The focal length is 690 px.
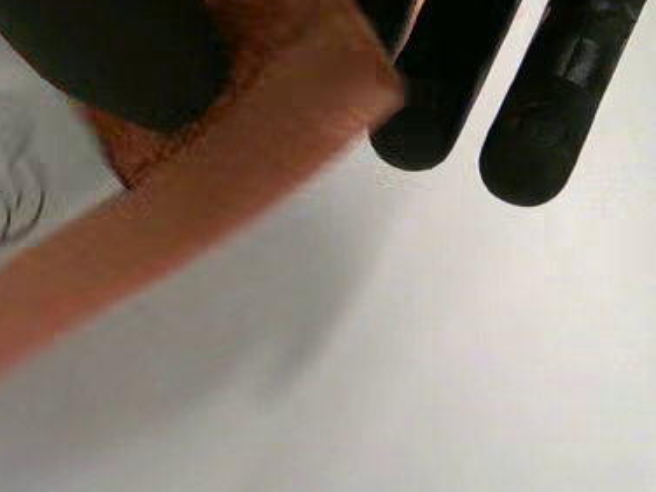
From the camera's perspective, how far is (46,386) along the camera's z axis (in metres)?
0.175

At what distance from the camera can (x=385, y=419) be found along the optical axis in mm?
232

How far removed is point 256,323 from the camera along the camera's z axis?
0.216 meters

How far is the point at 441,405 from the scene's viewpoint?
247 millimetres

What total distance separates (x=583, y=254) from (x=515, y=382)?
8.7cm

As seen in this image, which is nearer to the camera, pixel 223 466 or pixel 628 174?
pixel 223 466

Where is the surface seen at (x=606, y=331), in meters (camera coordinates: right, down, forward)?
(0.125, 0.038, 0.317)

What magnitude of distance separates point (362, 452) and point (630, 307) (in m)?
0.178

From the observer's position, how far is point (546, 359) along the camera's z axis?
288mm

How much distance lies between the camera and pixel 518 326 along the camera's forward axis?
284mm

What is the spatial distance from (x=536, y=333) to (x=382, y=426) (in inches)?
3.67

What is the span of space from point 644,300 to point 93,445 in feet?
0.898

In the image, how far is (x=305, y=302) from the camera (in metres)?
0.228

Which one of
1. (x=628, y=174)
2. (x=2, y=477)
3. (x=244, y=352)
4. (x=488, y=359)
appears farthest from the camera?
(x=628, y=174)

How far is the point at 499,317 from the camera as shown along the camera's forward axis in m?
0.279

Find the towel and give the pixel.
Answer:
(224, 182)

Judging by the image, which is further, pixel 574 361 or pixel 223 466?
pixel 574 361

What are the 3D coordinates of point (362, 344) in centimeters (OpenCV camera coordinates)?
(1.2, 3.3, 23.6)
